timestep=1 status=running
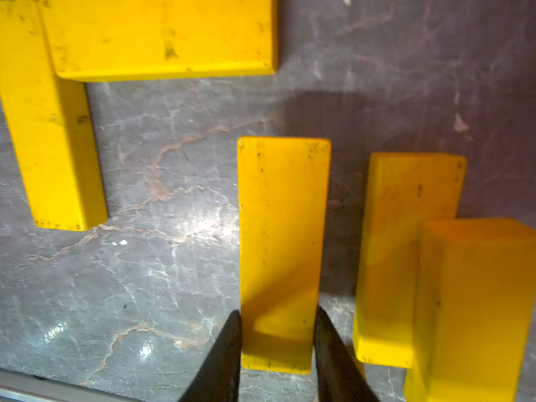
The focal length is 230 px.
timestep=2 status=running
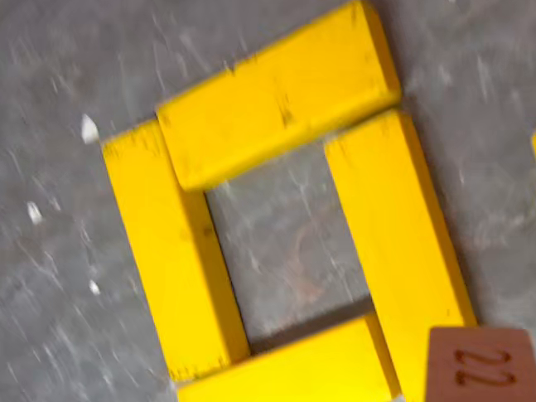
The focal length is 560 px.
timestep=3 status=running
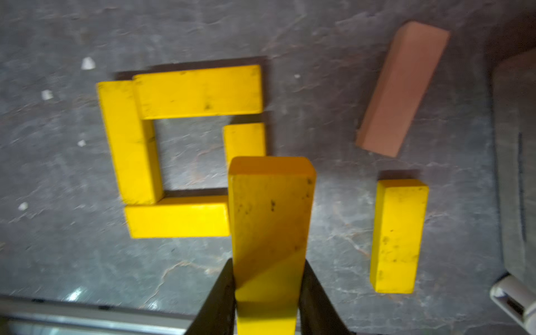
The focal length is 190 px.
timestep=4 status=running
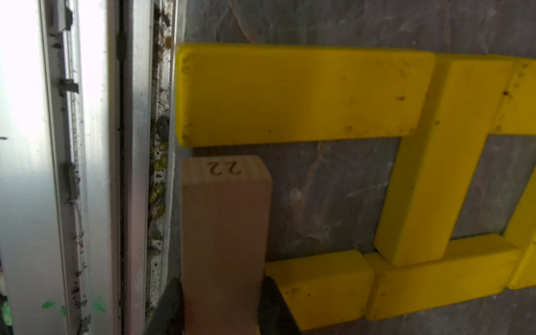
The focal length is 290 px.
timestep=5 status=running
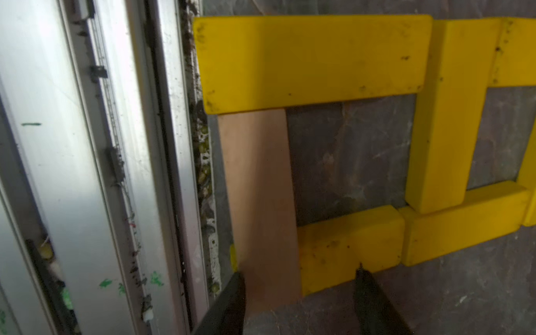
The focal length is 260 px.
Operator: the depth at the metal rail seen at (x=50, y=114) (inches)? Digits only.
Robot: 3.8
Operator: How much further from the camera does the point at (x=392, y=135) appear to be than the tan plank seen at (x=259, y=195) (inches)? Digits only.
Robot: 0.8
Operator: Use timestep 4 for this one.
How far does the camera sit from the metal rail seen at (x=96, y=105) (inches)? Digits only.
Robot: 3.4
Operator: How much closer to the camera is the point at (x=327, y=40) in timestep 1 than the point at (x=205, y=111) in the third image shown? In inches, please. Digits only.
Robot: 1.9
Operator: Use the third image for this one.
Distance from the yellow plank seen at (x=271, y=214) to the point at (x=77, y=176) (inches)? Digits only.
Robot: 8.2
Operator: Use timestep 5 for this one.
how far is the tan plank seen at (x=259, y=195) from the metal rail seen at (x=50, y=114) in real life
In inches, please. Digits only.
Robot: 3.0
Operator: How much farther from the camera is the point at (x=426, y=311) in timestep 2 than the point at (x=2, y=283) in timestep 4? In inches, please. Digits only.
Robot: 3.2
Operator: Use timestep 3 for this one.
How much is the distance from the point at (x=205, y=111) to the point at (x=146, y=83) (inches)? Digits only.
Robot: 1.8
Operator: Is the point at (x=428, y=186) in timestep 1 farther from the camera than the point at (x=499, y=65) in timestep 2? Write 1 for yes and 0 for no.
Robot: 0
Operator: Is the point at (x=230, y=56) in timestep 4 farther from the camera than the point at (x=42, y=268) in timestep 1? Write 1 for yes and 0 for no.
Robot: 0
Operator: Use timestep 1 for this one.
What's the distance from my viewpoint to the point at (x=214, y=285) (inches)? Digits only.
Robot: 5.0
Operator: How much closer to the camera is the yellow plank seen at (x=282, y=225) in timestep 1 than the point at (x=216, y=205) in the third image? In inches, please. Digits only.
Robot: 3.0
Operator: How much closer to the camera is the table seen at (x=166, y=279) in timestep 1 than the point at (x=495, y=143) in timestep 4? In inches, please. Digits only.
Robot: 1.5
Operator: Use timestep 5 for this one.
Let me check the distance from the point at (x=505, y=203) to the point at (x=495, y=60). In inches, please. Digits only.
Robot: 3.6
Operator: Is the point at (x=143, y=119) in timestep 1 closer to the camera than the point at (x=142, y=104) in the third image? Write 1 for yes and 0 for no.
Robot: 1
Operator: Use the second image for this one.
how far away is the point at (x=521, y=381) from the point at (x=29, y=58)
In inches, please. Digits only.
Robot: 11.1
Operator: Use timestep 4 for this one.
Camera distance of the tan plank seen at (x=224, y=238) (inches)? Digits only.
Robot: 3.3
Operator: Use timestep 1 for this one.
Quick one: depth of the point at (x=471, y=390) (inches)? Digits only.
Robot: 3.3
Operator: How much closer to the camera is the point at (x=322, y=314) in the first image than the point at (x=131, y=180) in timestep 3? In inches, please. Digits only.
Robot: 2.5
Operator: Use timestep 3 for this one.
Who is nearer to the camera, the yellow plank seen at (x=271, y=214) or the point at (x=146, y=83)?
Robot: yellow plank seen at (x=271, y=214)
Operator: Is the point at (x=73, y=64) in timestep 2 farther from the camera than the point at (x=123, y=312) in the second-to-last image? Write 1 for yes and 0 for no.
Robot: 1
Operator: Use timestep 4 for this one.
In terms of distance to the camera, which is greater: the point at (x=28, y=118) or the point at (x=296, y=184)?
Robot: point at (x=296, y=184)
